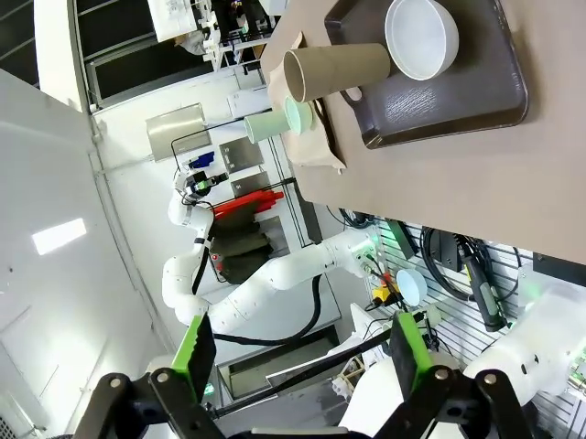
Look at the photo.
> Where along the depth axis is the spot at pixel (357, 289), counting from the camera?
375.3 cm
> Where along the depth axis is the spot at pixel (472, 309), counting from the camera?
72.0 cm
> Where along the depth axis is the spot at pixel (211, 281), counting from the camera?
460.5 cm
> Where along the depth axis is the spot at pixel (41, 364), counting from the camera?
182.4 cm
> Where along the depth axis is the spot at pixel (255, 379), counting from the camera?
475.6 cm
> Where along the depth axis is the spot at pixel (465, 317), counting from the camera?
75.7 cm
